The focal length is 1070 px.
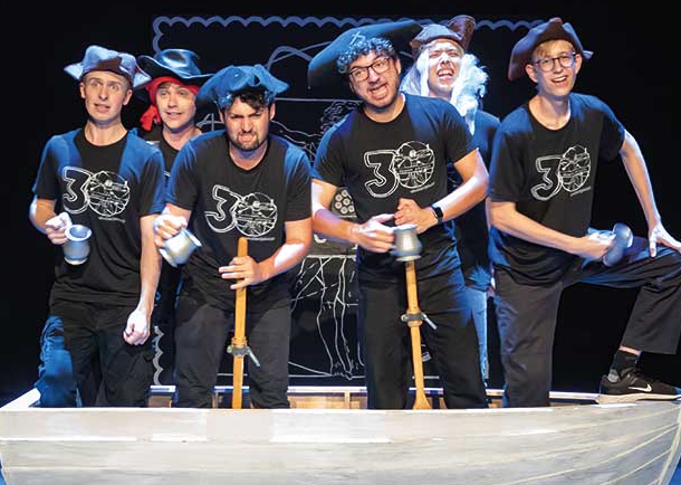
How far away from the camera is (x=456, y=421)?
3.45 meters

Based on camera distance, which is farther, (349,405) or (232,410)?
(349,405)

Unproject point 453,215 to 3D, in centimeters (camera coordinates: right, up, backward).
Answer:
(42, 10, -393)

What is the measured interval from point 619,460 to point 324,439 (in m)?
1.03

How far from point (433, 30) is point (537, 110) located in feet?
2.98

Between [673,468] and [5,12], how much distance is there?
4430 millimetres

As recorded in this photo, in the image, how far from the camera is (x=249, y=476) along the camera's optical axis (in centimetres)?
343

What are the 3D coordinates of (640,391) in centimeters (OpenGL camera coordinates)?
(108, -54, -386)

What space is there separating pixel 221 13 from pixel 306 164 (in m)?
2.43

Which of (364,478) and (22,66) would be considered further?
(22,66)

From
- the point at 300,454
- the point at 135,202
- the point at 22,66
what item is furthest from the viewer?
the point at 22,66

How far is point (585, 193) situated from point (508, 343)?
2.04 ft

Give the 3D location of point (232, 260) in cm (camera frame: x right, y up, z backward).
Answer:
(-38, -7, -381)

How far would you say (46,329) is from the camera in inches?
158

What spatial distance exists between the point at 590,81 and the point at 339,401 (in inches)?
113

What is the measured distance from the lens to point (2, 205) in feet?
20.5

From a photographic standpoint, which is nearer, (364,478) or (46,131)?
(364,478)

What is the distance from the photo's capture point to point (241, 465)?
342 centimetres

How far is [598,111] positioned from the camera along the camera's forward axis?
13.2ft

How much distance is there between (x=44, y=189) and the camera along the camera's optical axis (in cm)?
412

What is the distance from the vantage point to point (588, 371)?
6431 mm

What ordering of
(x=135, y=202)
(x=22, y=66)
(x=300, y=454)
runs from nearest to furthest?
1. (x=300, y=454)
2. (x=135, y=202)
3. (x=22, y=66)

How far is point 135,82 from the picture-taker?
14.1 feet
